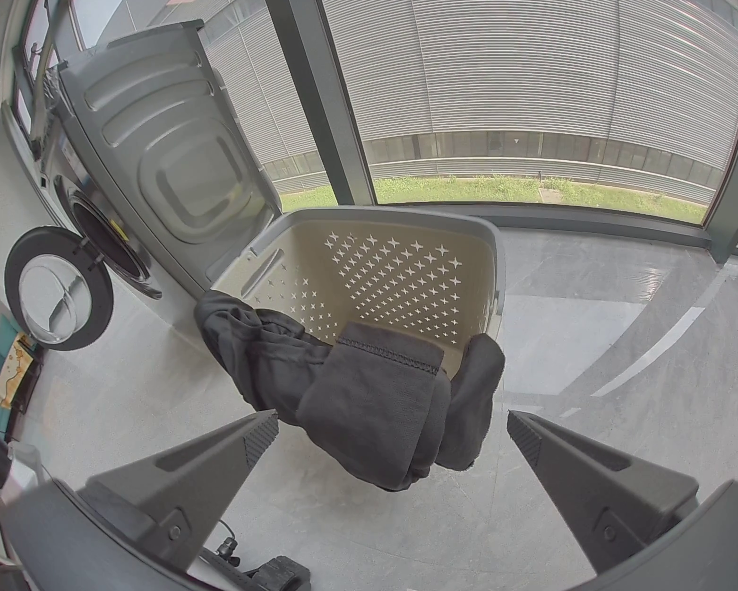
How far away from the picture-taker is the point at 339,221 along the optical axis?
414 millimetres

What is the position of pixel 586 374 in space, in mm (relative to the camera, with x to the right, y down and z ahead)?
(479, 181, 414)

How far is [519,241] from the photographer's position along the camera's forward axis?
2.375ft

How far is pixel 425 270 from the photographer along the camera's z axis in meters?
0.399

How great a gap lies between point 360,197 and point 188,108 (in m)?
0.587

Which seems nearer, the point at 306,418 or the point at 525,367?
the point at 306,418

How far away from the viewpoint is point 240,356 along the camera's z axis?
0.247 metres

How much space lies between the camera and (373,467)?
150 mm

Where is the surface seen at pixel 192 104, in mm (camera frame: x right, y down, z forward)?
(-409, -427, 396)

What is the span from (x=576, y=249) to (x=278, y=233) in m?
0.865

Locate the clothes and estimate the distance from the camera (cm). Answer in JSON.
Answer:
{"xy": [357, 391], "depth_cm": 16.3}

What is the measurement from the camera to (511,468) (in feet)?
1.180

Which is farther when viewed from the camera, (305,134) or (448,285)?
(305,134)

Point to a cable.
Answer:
(233, 530)

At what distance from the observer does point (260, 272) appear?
0.412 metres

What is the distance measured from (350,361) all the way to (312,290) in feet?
1.193

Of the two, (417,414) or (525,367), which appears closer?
(417,414)

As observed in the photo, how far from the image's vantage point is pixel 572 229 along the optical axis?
67.7cm

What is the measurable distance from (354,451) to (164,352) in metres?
1.066
